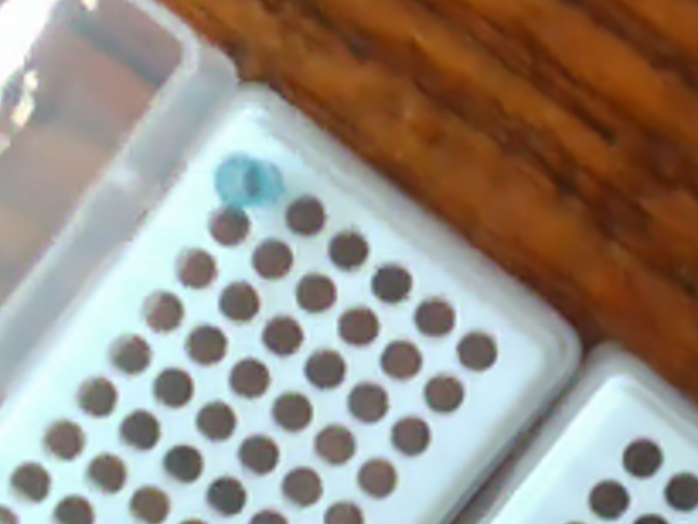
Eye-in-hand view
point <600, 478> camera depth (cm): 29.4
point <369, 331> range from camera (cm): 29.9
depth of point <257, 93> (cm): 30.9
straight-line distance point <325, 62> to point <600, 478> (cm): 11.8
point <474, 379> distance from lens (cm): 29.4
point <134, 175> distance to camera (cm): 32.5
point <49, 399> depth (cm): 30.7
